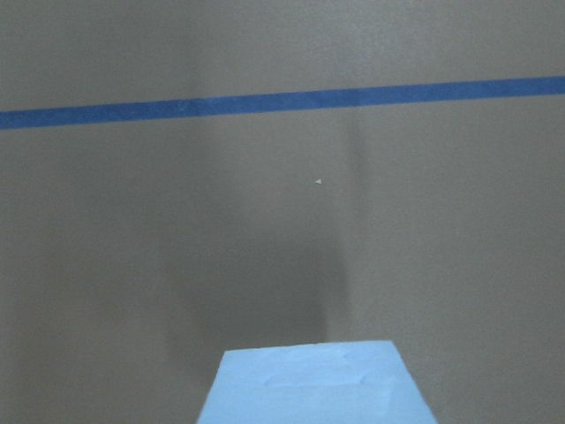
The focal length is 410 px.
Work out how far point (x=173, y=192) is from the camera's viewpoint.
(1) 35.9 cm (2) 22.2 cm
(2)
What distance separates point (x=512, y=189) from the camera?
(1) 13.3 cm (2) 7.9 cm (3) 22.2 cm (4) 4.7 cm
(3)
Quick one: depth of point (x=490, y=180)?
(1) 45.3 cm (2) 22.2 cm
(2)
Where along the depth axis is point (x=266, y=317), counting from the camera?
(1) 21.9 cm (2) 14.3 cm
(1)
